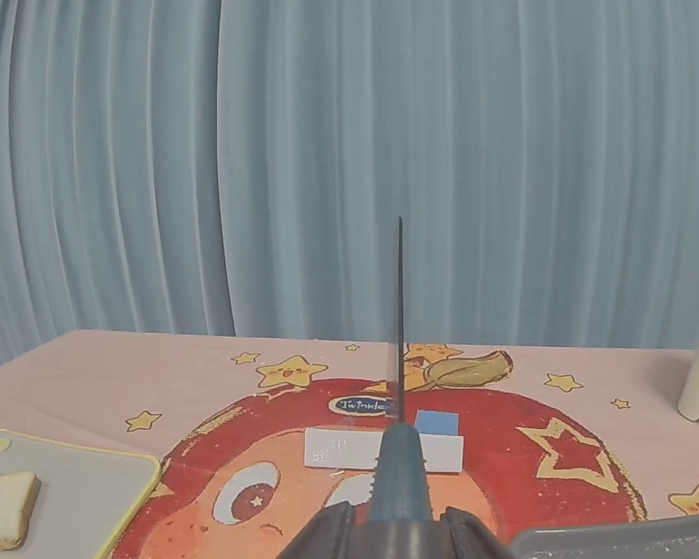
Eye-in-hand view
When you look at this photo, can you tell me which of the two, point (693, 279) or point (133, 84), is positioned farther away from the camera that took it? Point (133, 84).
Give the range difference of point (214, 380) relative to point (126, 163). -71.4 cm.
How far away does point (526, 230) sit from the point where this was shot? 82.8 cm.
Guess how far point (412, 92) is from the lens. 85.0 cm.
